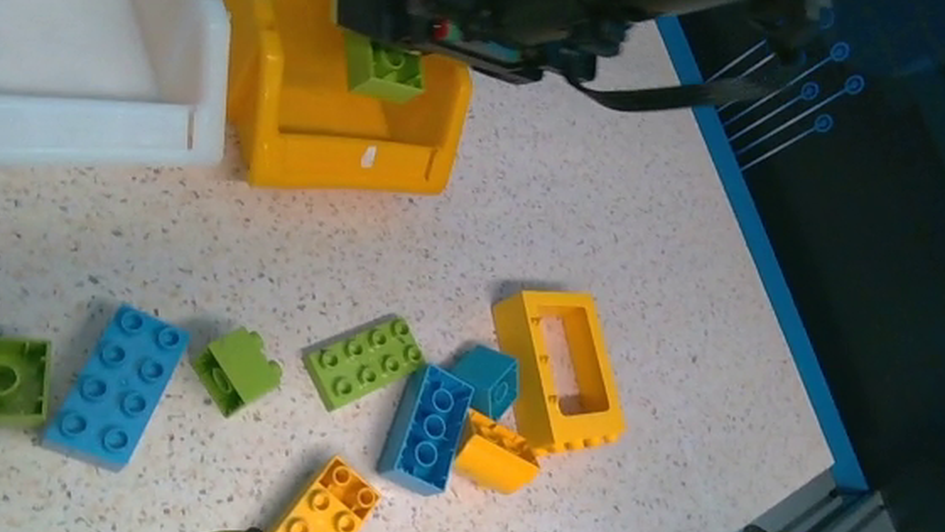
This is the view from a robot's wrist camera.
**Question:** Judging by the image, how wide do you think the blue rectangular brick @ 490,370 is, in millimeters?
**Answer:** About 42 millimeters.

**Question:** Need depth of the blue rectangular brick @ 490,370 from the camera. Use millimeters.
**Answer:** About 383 millimeters.

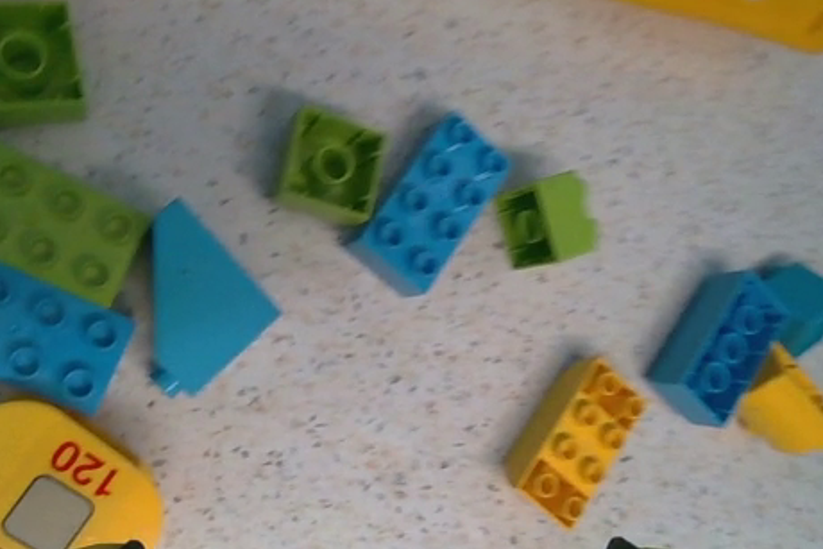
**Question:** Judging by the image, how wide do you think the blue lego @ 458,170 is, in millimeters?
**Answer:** About 30 millimeters.

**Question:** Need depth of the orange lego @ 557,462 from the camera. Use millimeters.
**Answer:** About 269 millimeters.

